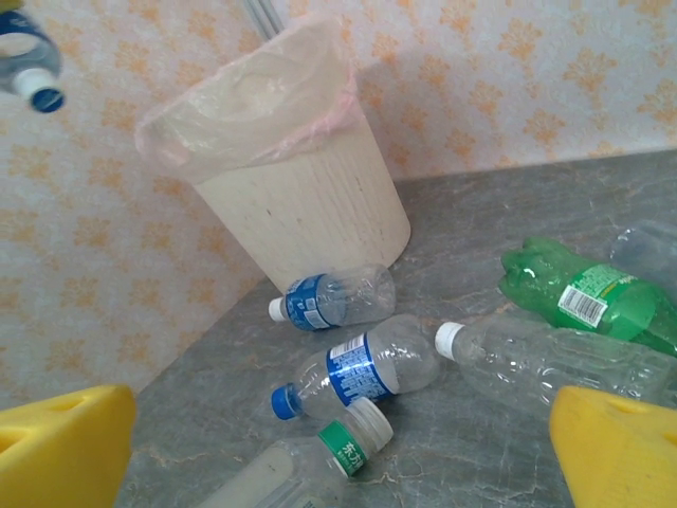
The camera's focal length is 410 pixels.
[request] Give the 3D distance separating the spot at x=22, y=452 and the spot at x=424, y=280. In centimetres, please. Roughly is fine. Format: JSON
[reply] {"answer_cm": 45}
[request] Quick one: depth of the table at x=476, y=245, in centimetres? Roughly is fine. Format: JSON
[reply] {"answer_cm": 49}
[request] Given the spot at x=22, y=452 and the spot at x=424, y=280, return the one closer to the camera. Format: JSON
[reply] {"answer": "spot at x=22, y=452"}
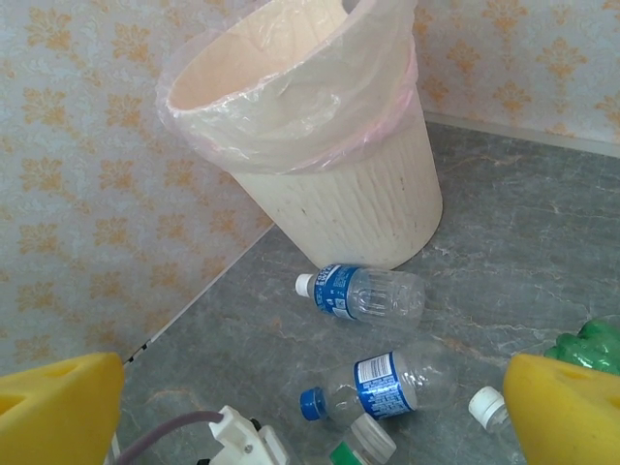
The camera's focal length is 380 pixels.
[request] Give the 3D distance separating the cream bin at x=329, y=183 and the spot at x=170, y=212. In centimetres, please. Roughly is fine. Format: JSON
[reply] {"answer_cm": 37}
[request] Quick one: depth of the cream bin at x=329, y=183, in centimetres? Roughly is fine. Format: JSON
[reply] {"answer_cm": 38}
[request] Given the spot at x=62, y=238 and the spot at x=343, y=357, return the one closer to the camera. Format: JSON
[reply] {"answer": "spot at x=343, y=357"}
